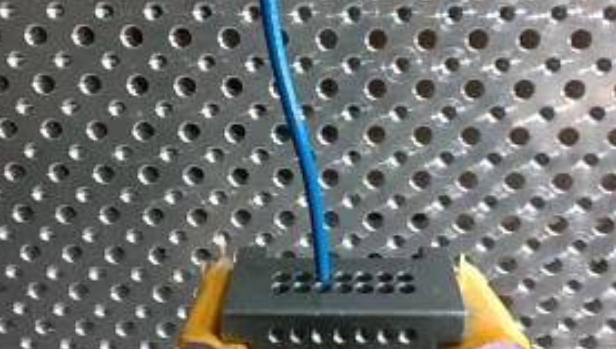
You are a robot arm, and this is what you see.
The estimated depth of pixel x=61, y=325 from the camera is 332 mm.
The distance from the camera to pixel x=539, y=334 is 311 mm.
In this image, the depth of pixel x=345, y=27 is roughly 271 mm.
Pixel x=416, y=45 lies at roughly 271 mm from the camera.
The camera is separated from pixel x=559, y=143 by 279 mm.
